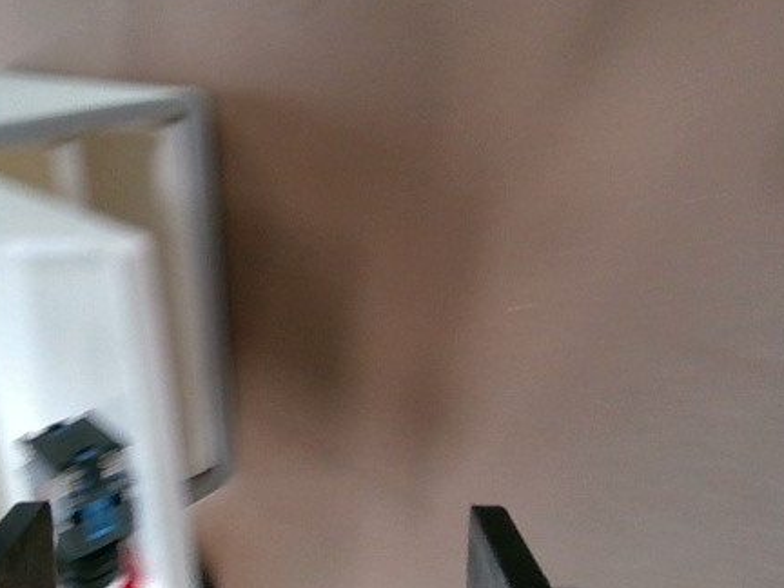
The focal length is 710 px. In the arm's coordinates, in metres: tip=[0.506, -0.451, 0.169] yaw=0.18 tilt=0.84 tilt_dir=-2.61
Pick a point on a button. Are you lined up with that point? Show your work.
Button: pixel (82, 516)
Where the gripper would land if lowered straight down: (591, 327)
Error right in the picture: about -0.109 m
Error up in the picture: about -0.055 m
Picture right, in the arm's axes = (cos(yaw), sin(yaw)) = (cos(0.18), sin(0.18)) = (0.984, 0.179)
Picture up, in the arm's axes = (-sin(yaw), cos(yaw)) = (-0.179, 0.984)
Move = error right * picture right + error up * picture up = -0.109 * (0.984, 0.179) + (-0.055) * (-0.179, 0.984) = (-0.097, -0.074) m
New position = tip + move = (0.506, -0.451) + (-0.097, -0.074) = (0.409, -0.525) m
Distance to move = sqrt((-0.097)^2 + (-0.074)^2) = 0.122 m
Lined up (within 0.02 m)? 0.122 >= 0.02, so no
